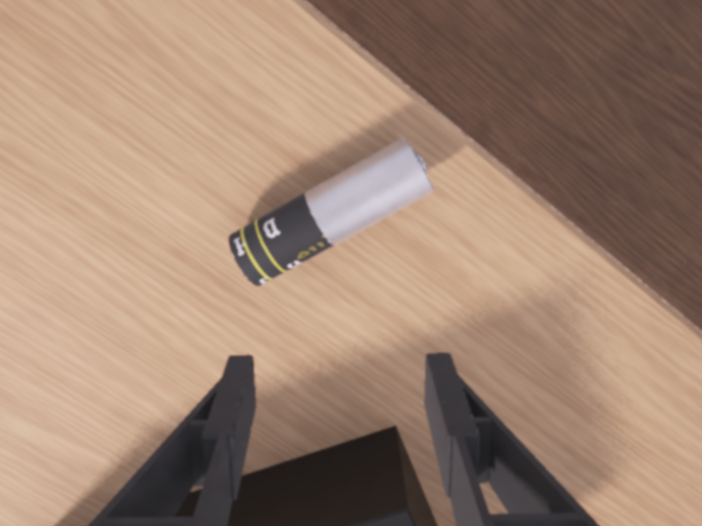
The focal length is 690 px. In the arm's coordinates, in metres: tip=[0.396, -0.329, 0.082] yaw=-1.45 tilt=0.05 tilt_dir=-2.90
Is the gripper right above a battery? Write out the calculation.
Battery: at (330, 212)
Spot straight below the gripper: (337, 254)
Error right in the picture ≈ -0.002 m
Error up in the picture ≈ 0.022 m
Picture right, in the arm's axes = (cos(yaw), sin(yaw)) = (cos(-1.45), sin(-1.45)) = (0.121, -0.993)
Picture up, in the arm's axes = (-sin(yaw), cos(yaw)) = (0.993, 0.121)
Move = error right × picture right + error up × picture up = -0.002 × (0.121, -0.993) + 0.022 × (0.993, 0.121) = (0.022, 0.005) m
Target = tip + move = (0.396, -0.329) + (0.022, 0.005) = (0.418, -0.324) m
Length of the move = √(0.022² + 0.005²) = 0.023 m
Lined up (within 0.02 m)? 0.023 ≥ 0.02, so no
